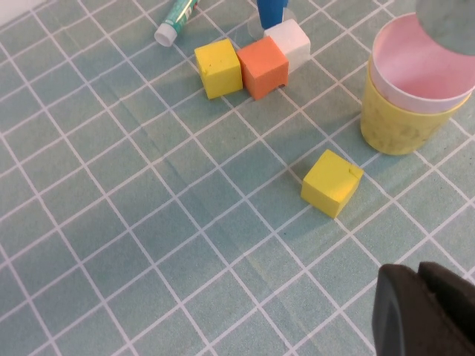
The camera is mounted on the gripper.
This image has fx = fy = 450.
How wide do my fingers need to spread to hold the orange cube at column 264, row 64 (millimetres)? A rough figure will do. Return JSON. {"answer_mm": 43}
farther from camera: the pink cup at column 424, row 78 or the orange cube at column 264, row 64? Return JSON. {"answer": "orange cube"}
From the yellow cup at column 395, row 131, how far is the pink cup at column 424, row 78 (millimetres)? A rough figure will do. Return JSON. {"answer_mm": 43}
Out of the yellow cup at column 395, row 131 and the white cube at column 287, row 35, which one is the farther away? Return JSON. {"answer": "white cube"}
